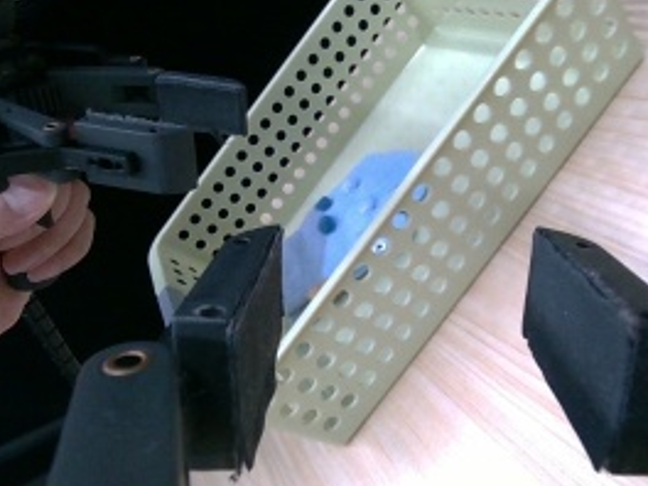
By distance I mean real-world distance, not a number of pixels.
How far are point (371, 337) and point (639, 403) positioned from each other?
196 mm

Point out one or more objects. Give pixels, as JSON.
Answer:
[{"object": "basket", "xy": [472, 92]}]

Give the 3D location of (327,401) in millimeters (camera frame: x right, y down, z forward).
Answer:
(2, 79, 270)

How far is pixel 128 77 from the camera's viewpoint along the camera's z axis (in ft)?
0.792

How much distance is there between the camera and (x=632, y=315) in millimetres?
69

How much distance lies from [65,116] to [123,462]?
0.753 ft

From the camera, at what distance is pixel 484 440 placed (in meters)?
0.240

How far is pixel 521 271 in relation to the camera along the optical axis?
26.6 cm

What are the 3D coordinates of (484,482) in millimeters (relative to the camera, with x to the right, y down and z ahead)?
(70, 104, 231)

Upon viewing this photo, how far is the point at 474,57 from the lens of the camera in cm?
37.1

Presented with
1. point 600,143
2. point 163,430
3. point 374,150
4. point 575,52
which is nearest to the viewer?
point 163,430

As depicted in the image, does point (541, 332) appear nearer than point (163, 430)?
No

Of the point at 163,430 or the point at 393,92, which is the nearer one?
the point at 163,430

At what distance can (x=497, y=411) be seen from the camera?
0.242 meters

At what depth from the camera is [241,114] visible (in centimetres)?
23.6

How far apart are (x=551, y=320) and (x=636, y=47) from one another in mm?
238

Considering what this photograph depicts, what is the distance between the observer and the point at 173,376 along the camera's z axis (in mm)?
67

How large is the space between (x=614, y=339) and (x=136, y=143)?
16.3cm
